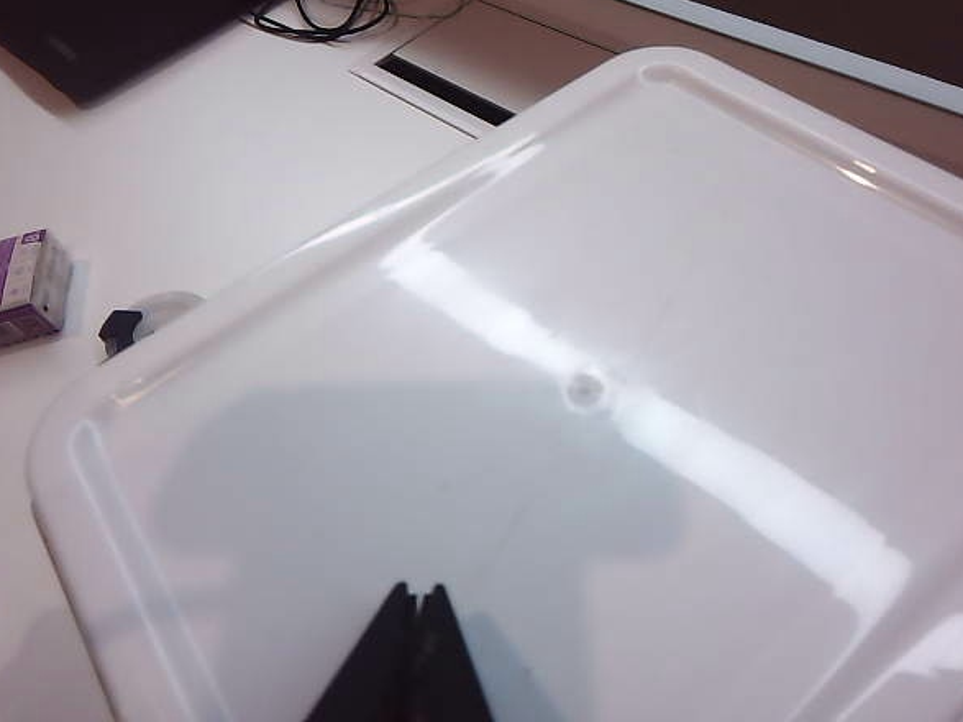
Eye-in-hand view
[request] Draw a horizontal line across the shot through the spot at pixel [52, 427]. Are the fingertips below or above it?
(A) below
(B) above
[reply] A
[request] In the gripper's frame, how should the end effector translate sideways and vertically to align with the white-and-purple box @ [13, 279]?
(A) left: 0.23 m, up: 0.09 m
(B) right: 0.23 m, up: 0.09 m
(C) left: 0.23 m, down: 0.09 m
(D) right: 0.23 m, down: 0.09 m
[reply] C
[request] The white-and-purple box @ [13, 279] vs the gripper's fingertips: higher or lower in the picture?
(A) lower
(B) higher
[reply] B
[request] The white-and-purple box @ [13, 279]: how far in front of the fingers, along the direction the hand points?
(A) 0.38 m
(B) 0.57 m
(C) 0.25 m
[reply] C
